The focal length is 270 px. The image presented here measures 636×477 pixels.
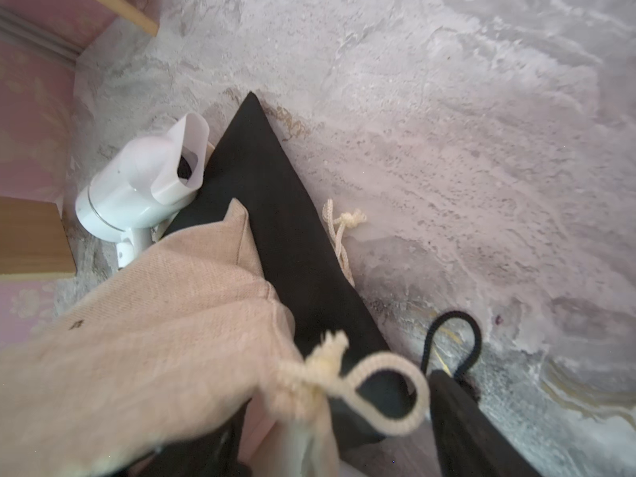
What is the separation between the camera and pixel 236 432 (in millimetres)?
72

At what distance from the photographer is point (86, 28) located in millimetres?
519

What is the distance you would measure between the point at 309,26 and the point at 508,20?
0.14 metres

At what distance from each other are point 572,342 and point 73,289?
64.9 cm

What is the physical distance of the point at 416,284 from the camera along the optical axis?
0.15 m

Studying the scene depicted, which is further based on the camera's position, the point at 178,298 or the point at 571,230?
the point at 178,298

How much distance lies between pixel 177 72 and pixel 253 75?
0.14 meters

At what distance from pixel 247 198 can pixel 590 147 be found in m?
0.20

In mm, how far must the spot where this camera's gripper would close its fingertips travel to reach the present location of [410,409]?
62

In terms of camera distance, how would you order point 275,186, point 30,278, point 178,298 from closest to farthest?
point 178,298 → point 275,186 → point 30,278

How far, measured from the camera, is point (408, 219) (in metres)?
0.15

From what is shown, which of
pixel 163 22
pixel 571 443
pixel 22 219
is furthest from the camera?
pixel 22 219

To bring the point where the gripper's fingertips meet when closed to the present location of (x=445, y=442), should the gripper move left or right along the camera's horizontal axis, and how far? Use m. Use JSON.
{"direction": "right", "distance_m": 0.025}

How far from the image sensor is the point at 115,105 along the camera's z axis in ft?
1.39

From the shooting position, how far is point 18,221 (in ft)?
1.63

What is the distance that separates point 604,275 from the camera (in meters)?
0.10

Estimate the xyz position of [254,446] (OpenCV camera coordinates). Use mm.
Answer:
(-19, 59, 84)

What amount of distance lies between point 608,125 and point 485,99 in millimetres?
51

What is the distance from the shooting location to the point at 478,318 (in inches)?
5.14

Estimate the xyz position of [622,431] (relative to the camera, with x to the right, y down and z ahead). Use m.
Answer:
(0.121, 0.072, 0.100)

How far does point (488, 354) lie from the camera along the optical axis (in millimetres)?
127

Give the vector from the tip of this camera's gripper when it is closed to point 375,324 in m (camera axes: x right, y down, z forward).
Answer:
(0.027, -0.004, 0.053)

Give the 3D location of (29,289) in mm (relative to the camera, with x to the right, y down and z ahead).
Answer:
(-567, 94, 566)

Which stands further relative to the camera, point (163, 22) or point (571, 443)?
point (163, 22)

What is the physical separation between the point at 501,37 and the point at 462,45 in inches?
0.72

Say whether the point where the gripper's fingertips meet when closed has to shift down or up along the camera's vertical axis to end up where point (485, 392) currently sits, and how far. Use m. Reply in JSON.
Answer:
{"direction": "down", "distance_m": 0.022}

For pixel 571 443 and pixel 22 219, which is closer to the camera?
pixel 571 443
